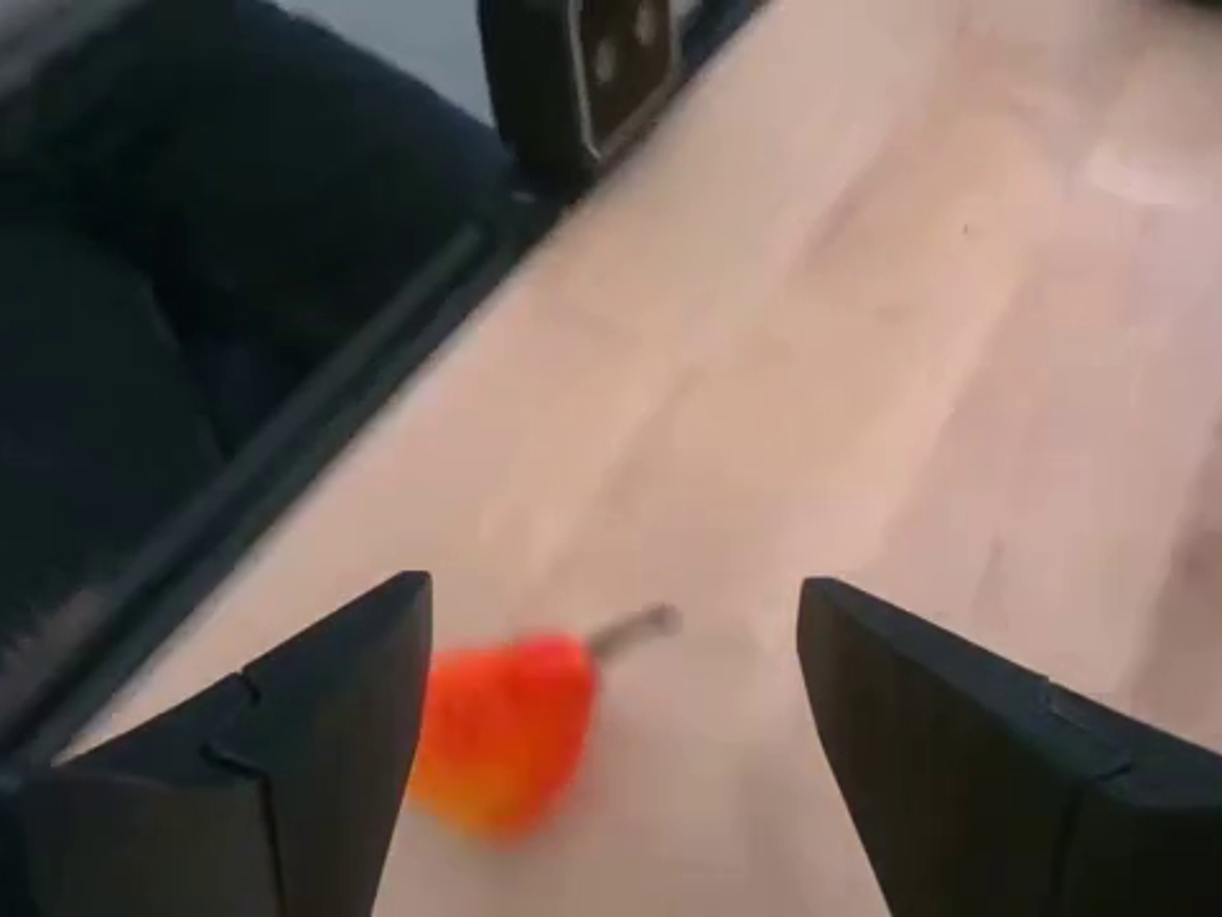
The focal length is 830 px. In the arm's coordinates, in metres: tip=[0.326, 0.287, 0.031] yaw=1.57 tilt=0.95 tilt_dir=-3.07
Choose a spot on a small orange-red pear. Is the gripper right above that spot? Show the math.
Small orange-red pear: pixel (512, 691)
Going straight down, the gripper lands at: (639, 710)
Error right in the image: about -0.020 m
Error up in the image: about 0.000 m
Image right, in the arm's axes = (cos(yaw), sin(yaw)) = (cos(1.57), sin(1.57)) = (0.001, 1.000)
Image up, in the arm's axes = (-sin(yaw), cos(yaw)) = (-1.000, 0.001)
Move = error right * image right + error up * image up = -0.020 * (0.001, 1.000) + 0.000 * (-1.000, 0.001) = (0.000, -0.020) m
Target = tip + move = (0.326, 0.287) + (0.000, -0.020) = (0.326, 0.267) m
Distance to move = sqrt(0.000^2 + (-0.020)^2) = 0.02000 m
Lined up (within 0.02 m)? 0.02000 >= 0.02, so no
